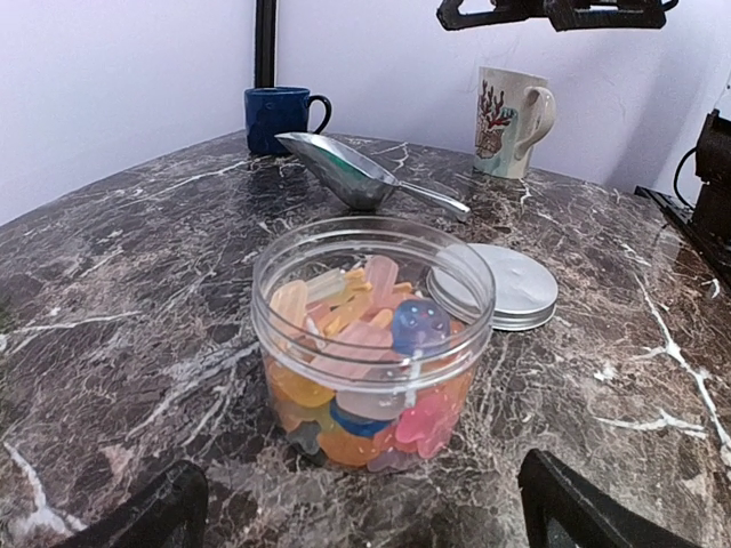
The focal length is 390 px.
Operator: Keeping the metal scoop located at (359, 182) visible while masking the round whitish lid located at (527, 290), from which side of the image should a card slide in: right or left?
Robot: right
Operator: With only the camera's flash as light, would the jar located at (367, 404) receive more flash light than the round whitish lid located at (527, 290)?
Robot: yes
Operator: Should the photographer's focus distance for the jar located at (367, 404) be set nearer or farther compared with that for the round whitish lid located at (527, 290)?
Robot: nearer
